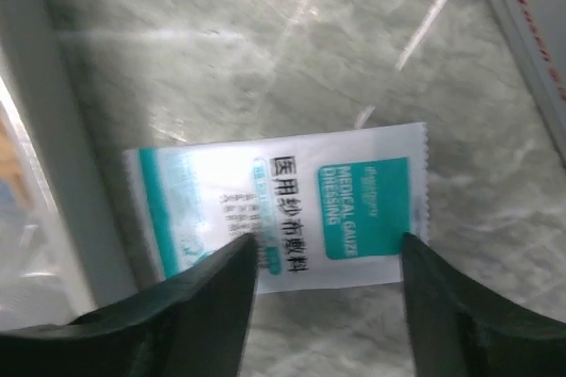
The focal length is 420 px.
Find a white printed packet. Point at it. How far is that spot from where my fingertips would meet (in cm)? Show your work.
Where the fingertips would meet: at (327, 242), depth ~ 14.9 cm
White printed packet: at (328, 202), depth ~ 14.9 cm
Forward = object depth - fingertip depth = 14.9 - 14.9 = 0.0 cm
Right of the fingertips ~ 0.0 cm
Down from the fingertips ~ -1.4 cm
Straight-line distance = sqrt(forward**2 + right**2 + down**2) = sqrt(0.0**2 + 0.0**2 + (-1.4)**2) = 1.4 cm
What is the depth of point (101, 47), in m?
0.131
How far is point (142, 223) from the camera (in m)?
0.148
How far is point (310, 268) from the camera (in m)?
0.156
